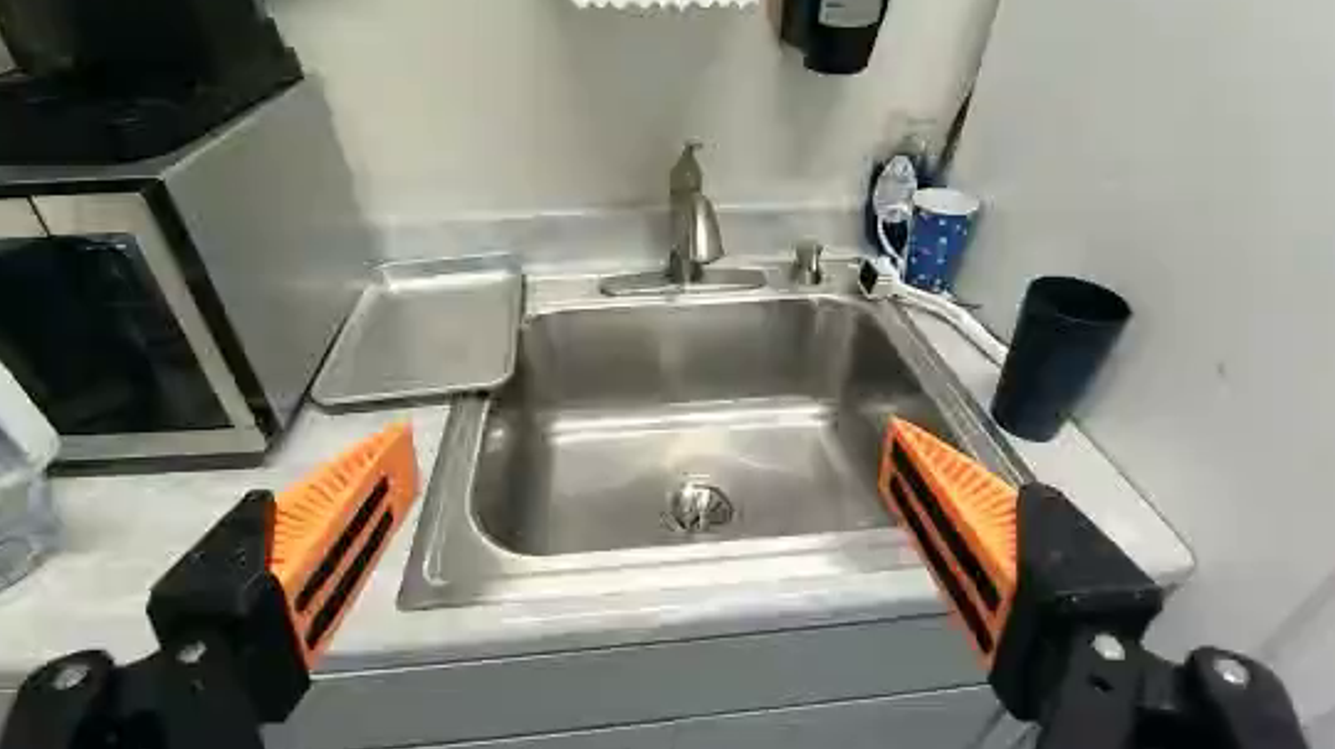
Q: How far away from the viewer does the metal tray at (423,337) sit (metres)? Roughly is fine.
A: ~0.81m
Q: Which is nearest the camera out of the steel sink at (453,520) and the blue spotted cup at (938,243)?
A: The steel sink
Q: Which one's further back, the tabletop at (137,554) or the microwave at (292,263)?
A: The microwave
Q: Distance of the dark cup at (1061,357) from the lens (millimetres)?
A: ~592mm
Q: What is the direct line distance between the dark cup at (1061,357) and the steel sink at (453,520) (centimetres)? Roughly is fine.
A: ~63cm
